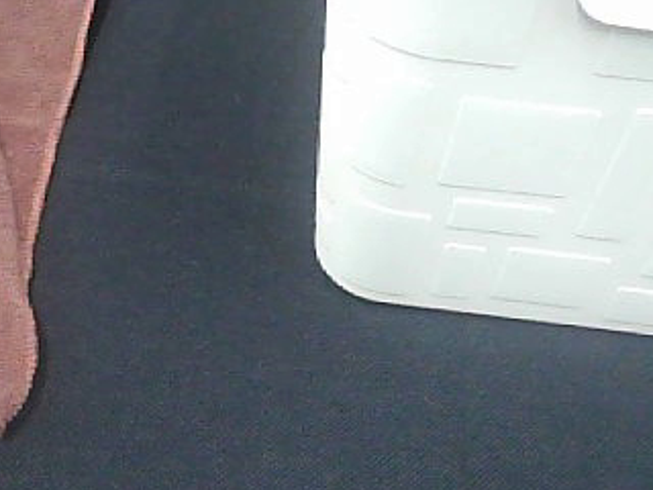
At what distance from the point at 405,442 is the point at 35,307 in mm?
166

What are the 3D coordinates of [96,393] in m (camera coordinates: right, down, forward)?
(-0.092, 0.060, 0.404)

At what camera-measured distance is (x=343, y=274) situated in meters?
0.443

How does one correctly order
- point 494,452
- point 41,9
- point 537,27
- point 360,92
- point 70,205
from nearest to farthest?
1. point 537,27
2. point 360,92
3. point 494,452
4. point 70,205
5. point 41,9

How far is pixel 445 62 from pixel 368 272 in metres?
0.123

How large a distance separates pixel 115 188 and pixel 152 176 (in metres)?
0.019

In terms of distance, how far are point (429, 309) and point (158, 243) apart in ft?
0.410

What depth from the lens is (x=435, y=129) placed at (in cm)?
35.6

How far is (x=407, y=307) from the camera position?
45.0cm

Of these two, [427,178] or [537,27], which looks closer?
[537,27]

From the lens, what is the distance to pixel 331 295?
1.477ft

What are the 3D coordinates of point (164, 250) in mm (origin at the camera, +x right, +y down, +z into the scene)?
(-73, 2, 458)

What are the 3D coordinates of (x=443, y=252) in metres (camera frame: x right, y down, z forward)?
(0.047, 0.003, 0.411)

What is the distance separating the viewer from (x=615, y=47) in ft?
1.053

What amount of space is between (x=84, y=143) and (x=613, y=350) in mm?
264

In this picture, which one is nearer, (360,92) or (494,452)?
(360,92)

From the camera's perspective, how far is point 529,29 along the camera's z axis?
31.9 centimetres

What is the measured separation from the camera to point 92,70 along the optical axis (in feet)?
1.752

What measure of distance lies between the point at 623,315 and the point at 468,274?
0.069 metres

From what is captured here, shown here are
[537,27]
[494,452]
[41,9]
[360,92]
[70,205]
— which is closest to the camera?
[537,27]

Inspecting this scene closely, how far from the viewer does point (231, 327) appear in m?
0.433

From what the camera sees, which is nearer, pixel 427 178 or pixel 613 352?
pixel 427 178

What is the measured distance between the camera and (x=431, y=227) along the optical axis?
1.308 ft
